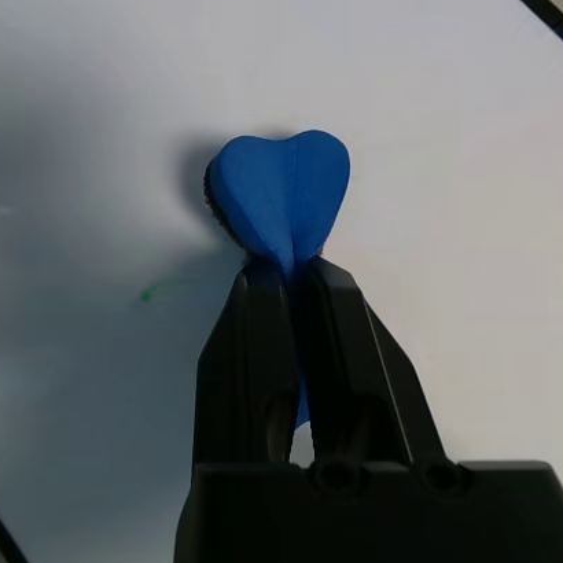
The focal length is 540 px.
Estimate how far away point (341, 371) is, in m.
0.092
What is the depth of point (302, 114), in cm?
18.4
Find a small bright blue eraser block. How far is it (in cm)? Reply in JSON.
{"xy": [279, 197], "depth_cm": 13.7}
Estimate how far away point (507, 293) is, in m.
0.173
